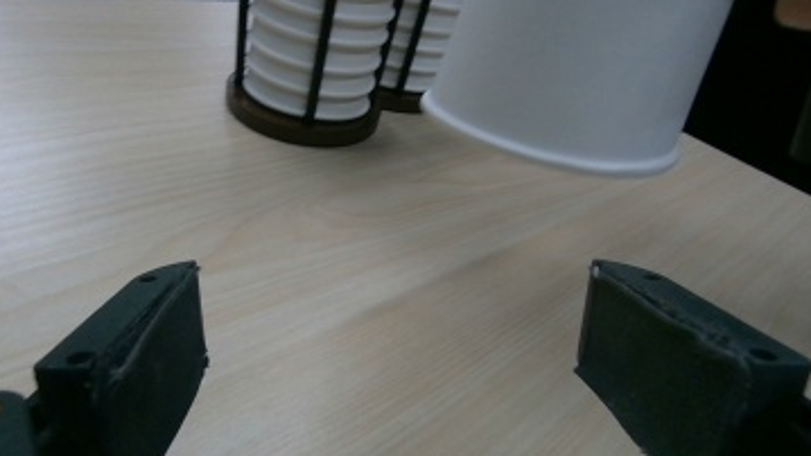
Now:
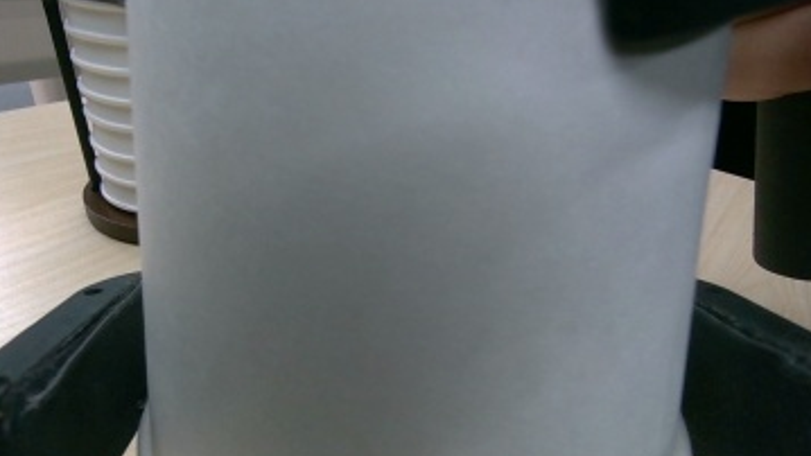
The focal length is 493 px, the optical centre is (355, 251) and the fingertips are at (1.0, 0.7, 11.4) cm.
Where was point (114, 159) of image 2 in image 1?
[273, 59]
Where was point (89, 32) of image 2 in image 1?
out of view
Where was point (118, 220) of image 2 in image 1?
[263, 114]
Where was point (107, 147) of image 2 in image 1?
[271, 48]
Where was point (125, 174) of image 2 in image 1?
[283, 75]
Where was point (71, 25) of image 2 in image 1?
out of view
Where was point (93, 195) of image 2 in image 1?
[236, 88]
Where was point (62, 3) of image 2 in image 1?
out of view
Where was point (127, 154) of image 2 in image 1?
[292, 57]
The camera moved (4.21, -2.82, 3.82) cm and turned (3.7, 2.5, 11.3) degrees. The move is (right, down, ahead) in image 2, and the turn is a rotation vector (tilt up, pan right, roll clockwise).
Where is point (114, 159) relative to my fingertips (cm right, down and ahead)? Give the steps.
Match in image 1: (273, 59)
Lens distortion: small
With the camera's turn undone = (273, 59) rotated by (-3.7, -2.5, -11.3) degrees = (220, 114)
Disparity in x = 220 - 114 = 106 px
Pixels from centre = 220 - 355 = -135 px
Depth = (focal length · move right - pixels from centre · move ahead) / disparity = (493 · 4.21 - (-135) · 3.82) / 106 = (2075.53 - (-515.7)) / 106 = 2591.23 / 106 = 24.4 cm
Right of the camera = (x - centre x) · depth / focal length = (114 - 355) · 24.4 / 493 = -11.9 cm
Down from the camera = (y - centre y) · depth / focal length = (159 - 251) · 24.4 / 493 = -4.6 cm
Offset = (right, down, depth) - fingertips = (-11.9, -4.6, 24.4) - (1.0, 0.7, 11.4) = (-12.9, -5.3, 13.0) cm
Is that point where the fingertips would close? no
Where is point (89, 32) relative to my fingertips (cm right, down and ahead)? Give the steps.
Match in image 1: out of view, so can't triangulate
Depth by eye ≈ 21.5 cm
Right of the camera ≈ -11.8 cm
Down from the camera ≈ -9.7 cm
Offset = (right, down, depth) - fingertips = (-11.8, -9.7, 21.5) - (1.0, 0.7, 11.4) = (-12.8, -10.4, 10.1) cm
Is that point where the fingertips would close? no
